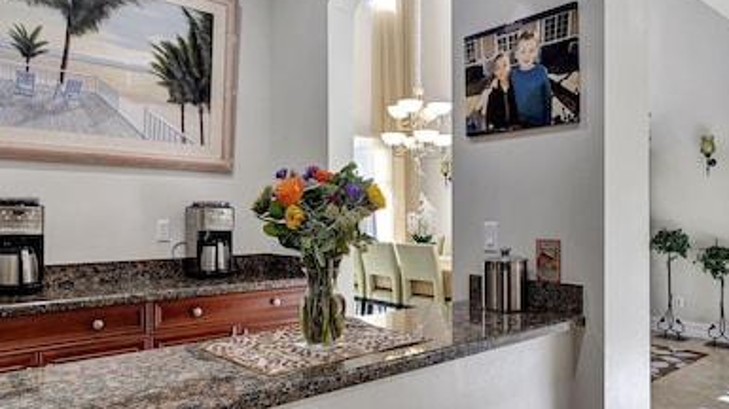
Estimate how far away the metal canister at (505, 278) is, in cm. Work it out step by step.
Endpoints: (508, 250), (508, 313)
True size ≈ 22.2 cm
Apparent size = 313 - 250 = 63 px
Focal length ≈ 570 px
Depth = focal length × true size / apparent size = 570 × 22.2 / 63 = 200.9 cm
